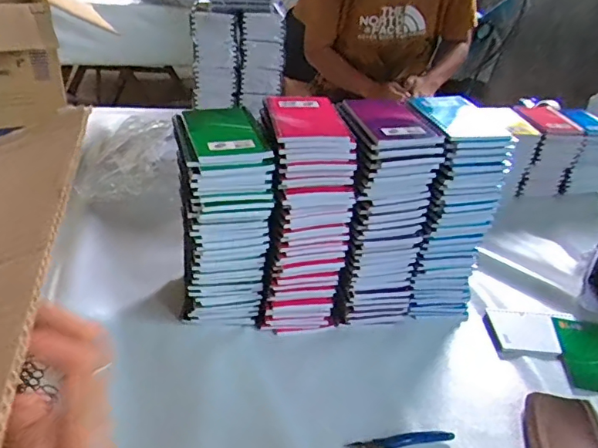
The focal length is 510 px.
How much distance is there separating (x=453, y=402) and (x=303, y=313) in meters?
0.218

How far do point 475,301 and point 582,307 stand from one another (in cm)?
15.8

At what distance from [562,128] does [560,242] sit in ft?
0.833

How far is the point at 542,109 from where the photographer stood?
114.8cm

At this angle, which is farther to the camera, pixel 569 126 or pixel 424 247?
pixel 569 126

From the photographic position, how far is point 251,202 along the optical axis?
56.9 centimetres

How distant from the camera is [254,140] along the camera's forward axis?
568 millimetres

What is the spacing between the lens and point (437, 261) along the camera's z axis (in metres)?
0.710

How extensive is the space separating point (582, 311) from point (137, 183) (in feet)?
2.529

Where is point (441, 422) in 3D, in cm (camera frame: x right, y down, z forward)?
(16.5, 23.1, 58.7)

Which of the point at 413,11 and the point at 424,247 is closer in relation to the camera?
the point at 424,247

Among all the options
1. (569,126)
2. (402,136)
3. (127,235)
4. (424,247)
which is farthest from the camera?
(569,126)

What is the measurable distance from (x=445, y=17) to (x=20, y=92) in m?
1.176

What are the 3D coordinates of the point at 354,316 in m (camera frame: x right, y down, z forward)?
(0.078, 0.130, 0.712)

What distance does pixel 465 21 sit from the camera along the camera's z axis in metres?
1.495

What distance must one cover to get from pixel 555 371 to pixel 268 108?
51.1 cm

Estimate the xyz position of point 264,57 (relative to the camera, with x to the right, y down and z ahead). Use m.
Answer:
(-0.079, -0.377, 1.150)

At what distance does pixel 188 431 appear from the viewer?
0.552 metres

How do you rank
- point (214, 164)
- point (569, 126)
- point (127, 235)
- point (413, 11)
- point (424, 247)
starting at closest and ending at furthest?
point (214, 164) < point (424, 247) < point (127, 235) < point (569, 126) < point (413, 11)

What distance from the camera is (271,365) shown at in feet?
2.062

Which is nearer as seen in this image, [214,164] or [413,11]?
[214,164]

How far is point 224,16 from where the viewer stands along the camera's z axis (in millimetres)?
1080

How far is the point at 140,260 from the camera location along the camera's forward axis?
80.9 cm
